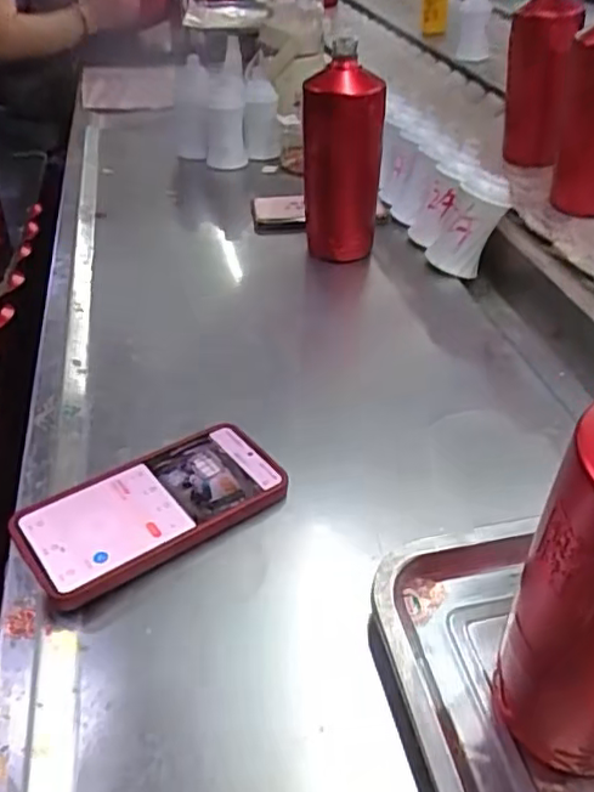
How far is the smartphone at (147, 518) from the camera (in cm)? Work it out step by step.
Opposite edges: (32, 573), (264, 451)
Actual size parallel to the image plane ≈ 17.0 cm
Apparent size = √((264 - 32)² + (573 - 451)²) = 262 px
Focal length ≈ 690 px
Distance from the camera = focal length · actual size / apparent size = 690 · 17.0 / 262 = 44.8 cm
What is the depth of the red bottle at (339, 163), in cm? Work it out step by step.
Opposite edges: (344, 36), (344, 262)
Actual size parallel to the image plane ≈ 24.5 cm
Apparent size = 262 - 36 = 226 px
Distance from the camera = focal length · actual size / apparent size = 690 · 24.5 / 226 = 74.8 cm
